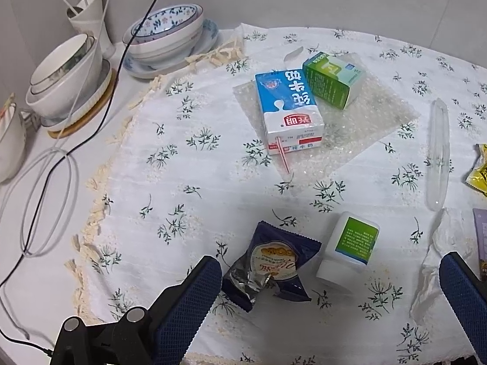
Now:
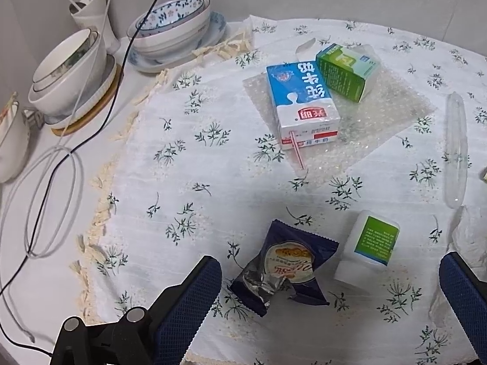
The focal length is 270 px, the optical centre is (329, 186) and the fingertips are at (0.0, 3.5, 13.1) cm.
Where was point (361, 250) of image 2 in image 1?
[342, 249]
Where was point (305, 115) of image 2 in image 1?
[291, 121]
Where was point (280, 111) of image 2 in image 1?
[267, 117]
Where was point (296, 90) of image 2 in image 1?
[283, 98]
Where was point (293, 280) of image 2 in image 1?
[276, 277]
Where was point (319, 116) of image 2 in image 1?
[304, 123]
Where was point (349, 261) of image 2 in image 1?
[331, 260]
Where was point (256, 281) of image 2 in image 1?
[243, 278]
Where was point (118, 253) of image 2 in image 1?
[112, 252]
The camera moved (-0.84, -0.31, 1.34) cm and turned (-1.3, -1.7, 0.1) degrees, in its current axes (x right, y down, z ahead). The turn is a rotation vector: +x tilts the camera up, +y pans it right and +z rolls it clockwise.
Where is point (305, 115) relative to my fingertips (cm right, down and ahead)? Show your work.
Same point in image 1: (291, 121)
Lens distortion: small
With the camera's turn undone = (291, 121) rotated by (1.3, 1.7, -0.1) degrees = (299, 115)
Parallax in x = 299 − 305 = -6 px, too small to triangulate
Estimated depth ≈ 27.5 cm
Right of the camera ≈ -2.5 cm
Down from the camera ≈ -7.4 cm
From the fingertips = (right, down, depth) − fingertips = (-2.5, -7.4, 27.5) − (0.0, 3.5, 13.1) = (-2.5, -10.9, 14.4) cm
Would closing now pinch that exact spot? no
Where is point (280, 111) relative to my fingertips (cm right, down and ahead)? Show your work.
Same point in image 1: (267, 117)
Lens distortion: small
With the camera's turn undone = (267, 117) rotated by (1.3, 1.7, -0.1) degrees = (275, 111)
Parallax in x = 275 − 280 = -5 px, too small to triangulate
Estimated depth ≈ 27.5 cm
Right of the camera ≈ -5.2 cm
Down from the camera ≈ -7.9 cm
From the fingertips = (right, down, depth) − fingertips = (-5.2, -7.9, 27.5) − (0.0, 3.5, 13.1) = (-5.2, -11.4, 14.4) cm
Would closing now pinch that exact spot? no
